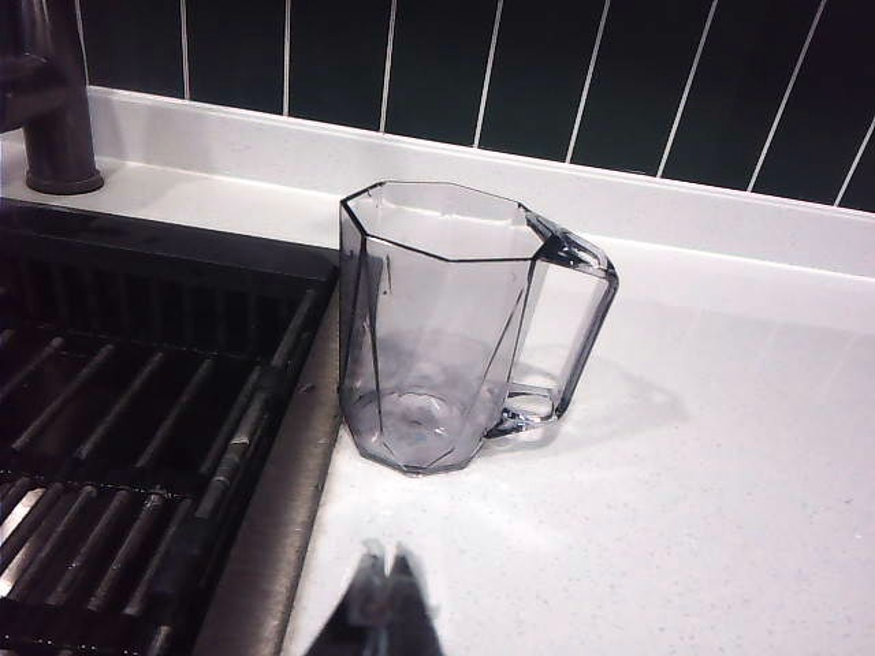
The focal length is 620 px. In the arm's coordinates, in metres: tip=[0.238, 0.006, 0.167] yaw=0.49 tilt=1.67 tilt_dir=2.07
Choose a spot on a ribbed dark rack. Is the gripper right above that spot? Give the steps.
Ribbed dark rack: pixel (122, 438)
Where the gripper would land: below the image
Gap right in the image ~ -0.151 m
Gap up in the image ~ 0.205 m
Image right, in the arm's axes = (cos(yaw), sin(yaw)) = (cos(0.49), sin(0.49)) = (0.882, 0.471)
Image up, in the arm's axes = (-sin(yaw), cos(yaw)) = (-0.471, 0.882)
Move = gap right * image right + gap up * image up = -0.151 * (0.882, 0.471) + 0.205 * (-0.471, 0.882) = (-0.230, 0.110) m
New position = tip + move = (0.238, 0.006) + (-0.230, 0.110) = (0.008, 0.116) m
Distance to move = sqrt((-0.230)**2 + 0.110**2) = 0.255 m
Lined up (within 0.02 m)? 0.255 >= 0.02, so no
